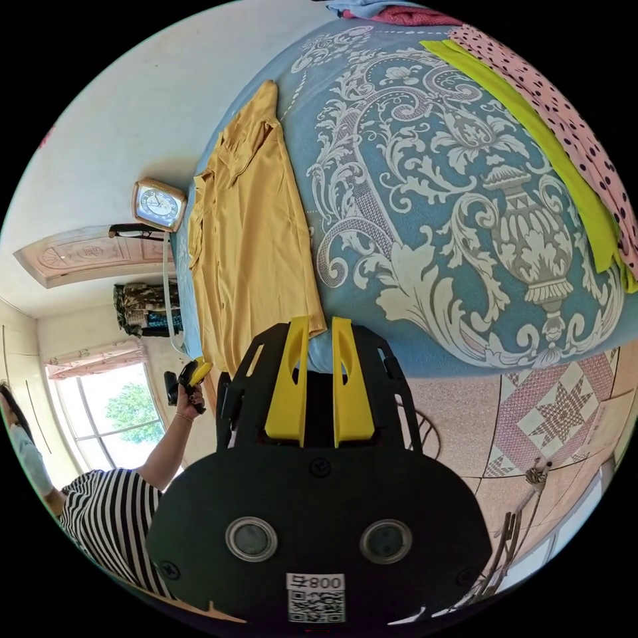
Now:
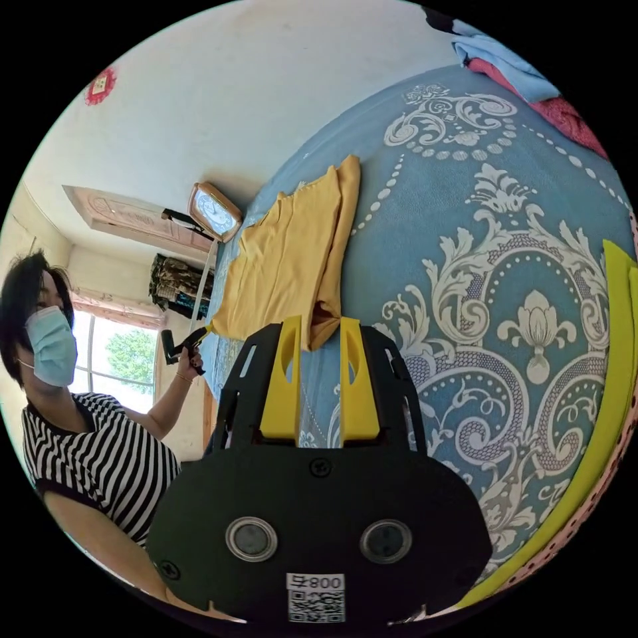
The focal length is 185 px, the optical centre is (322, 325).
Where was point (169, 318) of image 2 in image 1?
[148, 347]
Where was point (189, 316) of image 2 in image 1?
[167, 335]
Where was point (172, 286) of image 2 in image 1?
[139, 309]
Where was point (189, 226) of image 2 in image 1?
[137, 235]
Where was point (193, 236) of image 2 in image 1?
[143, 247]
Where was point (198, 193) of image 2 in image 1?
[139, 192]
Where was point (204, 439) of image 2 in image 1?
hidden
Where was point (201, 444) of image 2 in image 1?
hidden
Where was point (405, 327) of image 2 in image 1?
[334, 112]
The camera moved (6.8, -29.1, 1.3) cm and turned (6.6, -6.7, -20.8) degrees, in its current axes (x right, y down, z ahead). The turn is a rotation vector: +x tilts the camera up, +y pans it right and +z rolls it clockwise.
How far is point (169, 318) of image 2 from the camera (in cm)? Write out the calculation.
In image 1: (148, 347)
Lens distortion: too large to triangulate
Estimated depth: about 286.4 cm
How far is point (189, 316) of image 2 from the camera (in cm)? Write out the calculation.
In image 1: (167, 335)
Lens distortion: too large to triangulate
Estimated depth: about 285.2 cm
